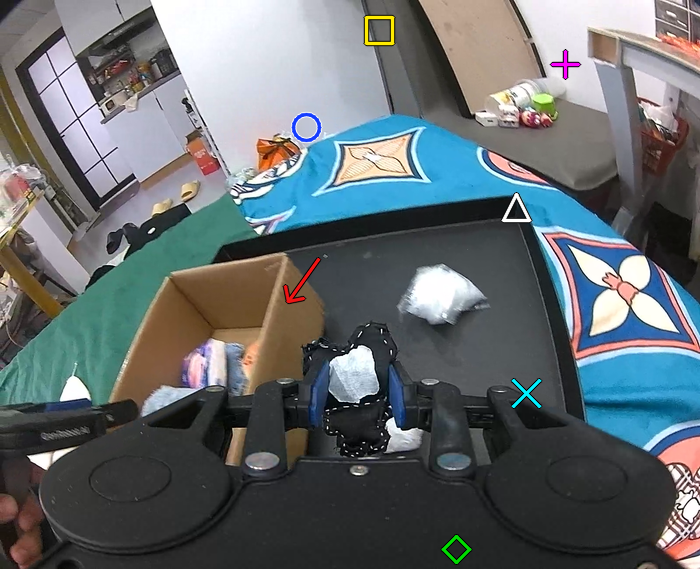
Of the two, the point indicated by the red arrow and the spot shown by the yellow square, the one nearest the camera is the point indicated by the red arrow.
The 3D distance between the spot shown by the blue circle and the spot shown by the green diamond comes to 1.686 meters.
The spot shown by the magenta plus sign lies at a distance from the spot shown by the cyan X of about 0.880 meters.
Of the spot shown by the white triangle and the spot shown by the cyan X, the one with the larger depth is the spot shown by the white triangle.
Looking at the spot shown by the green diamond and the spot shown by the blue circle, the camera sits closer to the spot shown by the green diamond.
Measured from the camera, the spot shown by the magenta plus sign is 0.588 meters away.
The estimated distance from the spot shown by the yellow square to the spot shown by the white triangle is 1.447 meters.
